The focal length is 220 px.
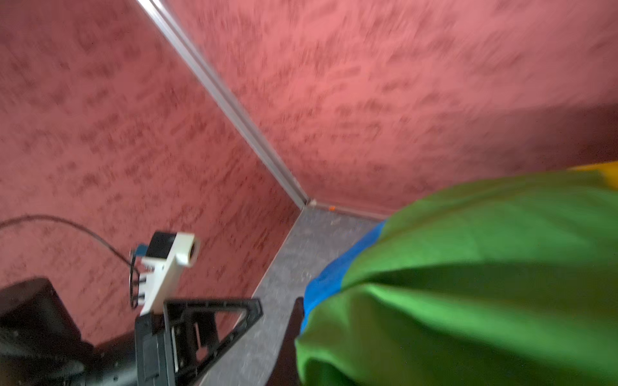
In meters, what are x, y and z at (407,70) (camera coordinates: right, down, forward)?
(0.143, -0.154, 0.304)

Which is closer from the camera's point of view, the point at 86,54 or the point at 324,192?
the point at 86,54

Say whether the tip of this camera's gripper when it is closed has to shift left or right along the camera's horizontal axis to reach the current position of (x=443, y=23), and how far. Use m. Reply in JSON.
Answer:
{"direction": "right", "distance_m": 0.158}

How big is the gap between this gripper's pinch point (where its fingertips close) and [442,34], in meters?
0.315

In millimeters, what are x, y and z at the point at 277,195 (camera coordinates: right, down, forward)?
(-96, 26, 766)

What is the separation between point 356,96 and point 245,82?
0.280 metres

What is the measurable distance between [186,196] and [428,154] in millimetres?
556

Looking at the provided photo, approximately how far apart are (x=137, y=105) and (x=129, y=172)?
0.138 metres

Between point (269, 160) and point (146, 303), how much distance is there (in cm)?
51.7

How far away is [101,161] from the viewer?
43.4 cm

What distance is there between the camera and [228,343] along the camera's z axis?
0.604 feet

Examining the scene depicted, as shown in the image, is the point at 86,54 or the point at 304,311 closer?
the point at 304,311

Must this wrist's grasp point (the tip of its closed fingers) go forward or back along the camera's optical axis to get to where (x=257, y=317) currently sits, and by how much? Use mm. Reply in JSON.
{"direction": "forward", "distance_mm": 101}

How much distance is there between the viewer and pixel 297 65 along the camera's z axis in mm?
395

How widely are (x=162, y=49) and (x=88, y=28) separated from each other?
11.9cm

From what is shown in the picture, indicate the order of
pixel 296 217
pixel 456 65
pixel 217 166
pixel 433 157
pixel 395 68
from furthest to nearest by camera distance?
pixel 296 217 → pixel 217 166 → pixel 433 157 → pixel 395 68 → pixel 456 65

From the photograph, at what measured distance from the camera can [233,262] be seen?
663 mm

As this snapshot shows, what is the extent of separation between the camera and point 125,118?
45.5cm

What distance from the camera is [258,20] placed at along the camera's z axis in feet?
1.206

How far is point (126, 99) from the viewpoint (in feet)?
1.489

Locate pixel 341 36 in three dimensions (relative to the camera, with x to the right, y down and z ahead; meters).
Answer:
(0.053, -0.206, 0.316)

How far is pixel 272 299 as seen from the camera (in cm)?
61.4

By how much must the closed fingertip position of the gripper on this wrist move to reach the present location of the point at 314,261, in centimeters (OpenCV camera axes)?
(2.8, 14.9, 53.0)

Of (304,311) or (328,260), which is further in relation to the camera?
(328,260)

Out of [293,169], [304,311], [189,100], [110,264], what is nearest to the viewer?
[304,311]

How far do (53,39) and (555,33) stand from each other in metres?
0.708

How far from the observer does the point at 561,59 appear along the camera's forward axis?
0.221 m
